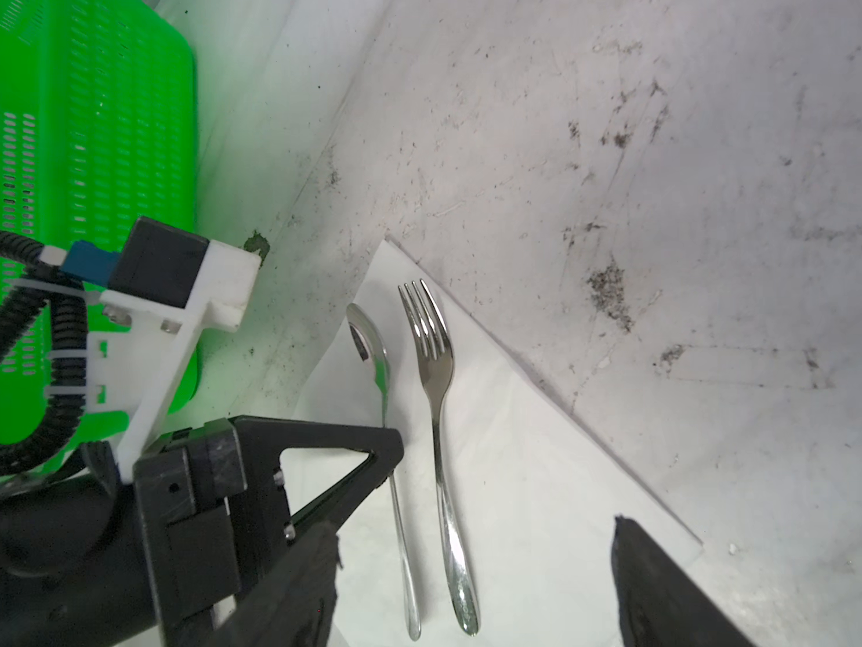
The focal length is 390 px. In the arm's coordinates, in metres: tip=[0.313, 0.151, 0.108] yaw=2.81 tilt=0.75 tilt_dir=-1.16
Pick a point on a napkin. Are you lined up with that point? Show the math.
Napkin: at (543, 492)
Spot straight below the gripper: (574, 452)
Error right in the picture ≈ -0.015 m
Error up in the picture ≈ -0.019 m
Picture right, in the arm's axes = (cos(yaw), sin(yaw)) = (cos(2.81), sin(2.81)) = (-0.946, 0.326)
Picture up, in the arm's axes = (-sin(yaw), cos(yaw)) = (-0.326, -0.946)
Move = error right × picture right + error up × picture up = -0.015 × (-0.946, 0.326) + (-0.019) × (-0.326, -0.946) = (0.020, 0.013) m
Goal = tip + move = (0.313, 0.151) + (0.020, 0.013) = (0.333, 0.164) m
Distance to move = √(0.020² + 0.013²) = 0.024 m
Lined up (within 0.02 m)? 0.024 ≥ 0.02, so no
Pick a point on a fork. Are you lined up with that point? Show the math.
Fork: at (427, 322)
Spot straight below the gripper: (574, 452)
Error right in the picture ≈ -0.078 m
Error up in the picture ≈ 0.055 m
Picture right, in the arm's axes = (cos(yaw), sin(yaw)) = (cos(2.81), sin(2.81)) = (-0.946, 0.326)
Picture up, in the arm's axes = (-sin(yaw), cos(yaw)) = (-0.326, -0.946)
Move = error right × picture right + error up × picture up = -0.078 × (-0.946, 0.326) + 0.055 × (-0.326, -0.946) = (0.056, -0.077) m
Goal = tip + move = (0.313, 0.151) + (0.056, -0.077) = (0.369, 0.074) m
Distance to move = √(0.056² + (-0.077)²) = 0.095 m
Lined up (within 0.02 m)? 0.095 ≥ 0.02, so no
